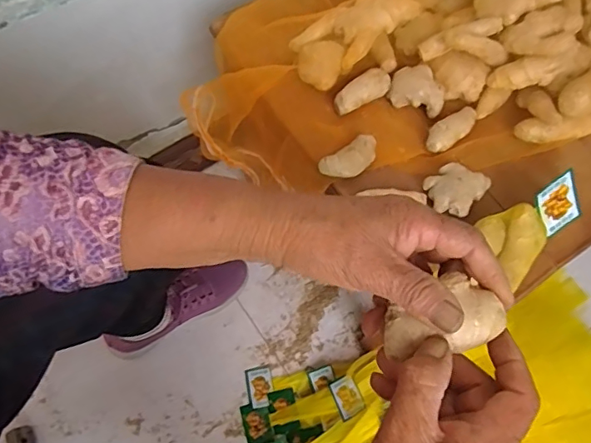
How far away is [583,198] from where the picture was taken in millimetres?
492

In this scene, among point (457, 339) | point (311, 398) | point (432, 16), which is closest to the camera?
point (457, 339)

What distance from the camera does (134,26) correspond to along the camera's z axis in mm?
641

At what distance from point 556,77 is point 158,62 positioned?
50.0 cm

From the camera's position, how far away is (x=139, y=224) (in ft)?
0.972

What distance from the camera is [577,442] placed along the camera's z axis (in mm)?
829

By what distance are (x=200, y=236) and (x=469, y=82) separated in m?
0.345

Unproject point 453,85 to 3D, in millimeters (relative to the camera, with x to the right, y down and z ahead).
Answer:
(158, -137, 514)

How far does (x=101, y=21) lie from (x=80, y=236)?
0.415 m

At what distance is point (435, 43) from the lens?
0.502 meters

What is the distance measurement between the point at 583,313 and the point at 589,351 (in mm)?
109

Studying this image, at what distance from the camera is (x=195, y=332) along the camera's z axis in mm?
860

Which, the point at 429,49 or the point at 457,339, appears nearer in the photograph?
the point at 457,339

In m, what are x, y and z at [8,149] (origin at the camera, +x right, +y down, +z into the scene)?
(-0.172, -0.043, 0.306)

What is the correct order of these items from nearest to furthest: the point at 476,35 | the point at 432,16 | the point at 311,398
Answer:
the point at 476,35 < the point at 432,16 < the point at 311,398

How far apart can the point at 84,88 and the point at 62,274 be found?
1.411 ft

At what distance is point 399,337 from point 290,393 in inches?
22.48

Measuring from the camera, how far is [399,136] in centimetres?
51.1

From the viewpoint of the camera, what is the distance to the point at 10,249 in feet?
1.003

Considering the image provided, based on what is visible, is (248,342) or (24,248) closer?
(24,248)

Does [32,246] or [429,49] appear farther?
[429,49]

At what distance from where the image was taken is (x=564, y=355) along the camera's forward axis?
81.8cm

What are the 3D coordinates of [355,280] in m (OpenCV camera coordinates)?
(0.032, 0.032, 0.278)
